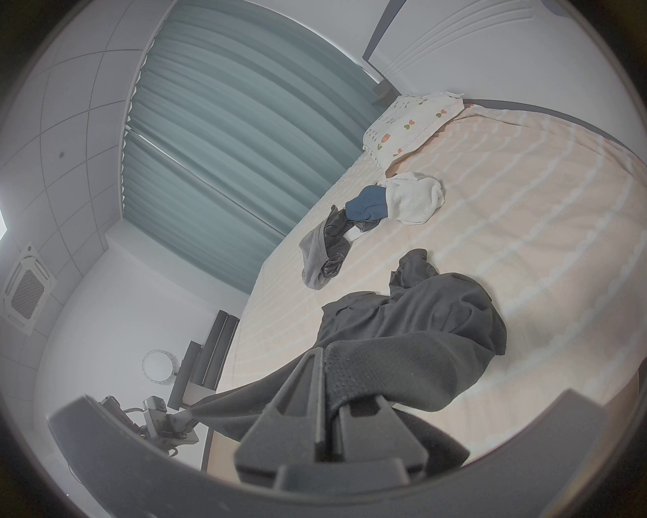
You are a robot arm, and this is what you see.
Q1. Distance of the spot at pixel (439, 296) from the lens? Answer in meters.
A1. About 0.219 m.

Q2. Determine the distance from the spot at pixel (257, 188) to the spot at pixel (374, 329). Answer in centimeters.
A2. Somewhere around 174.3 cm.

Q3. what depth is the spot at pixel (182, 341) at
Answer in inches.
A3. Its depth is about 81.9 in.

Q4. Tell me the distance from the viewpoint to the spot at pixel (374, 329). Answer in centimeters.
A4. Roughly 30.5 cm from the viewpoint.

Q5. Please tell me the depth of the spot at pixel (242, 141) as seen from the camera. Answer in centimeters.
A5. Roughly 131.3 cm from the viewpoint.

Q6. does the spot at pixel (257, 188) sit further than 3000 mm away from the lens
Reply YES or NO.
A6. NO

